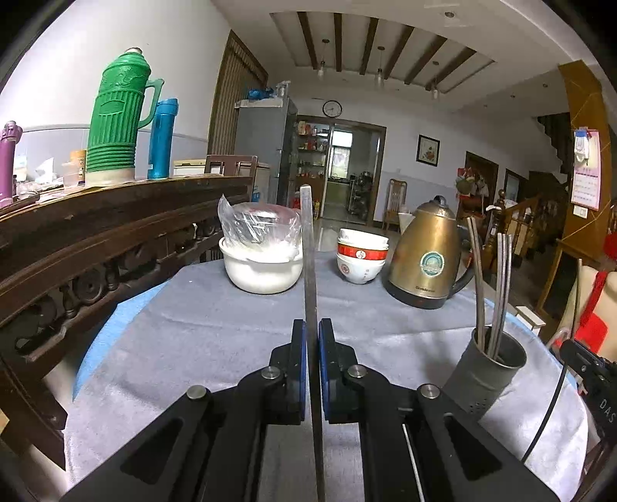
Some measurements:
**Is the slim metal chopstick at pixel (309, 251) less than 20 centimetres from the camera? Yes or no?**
yes

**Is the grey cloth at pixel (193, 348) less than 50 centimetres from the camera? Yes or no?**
yes

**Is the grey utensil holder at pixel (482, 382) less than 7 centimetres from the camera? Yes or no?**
no

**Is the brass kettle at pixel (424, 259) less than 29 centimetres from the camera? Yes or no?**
no

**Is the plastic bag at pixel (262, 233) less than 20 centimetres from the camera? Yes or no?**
no

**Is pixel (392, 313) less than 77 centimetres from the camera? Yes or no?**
yes

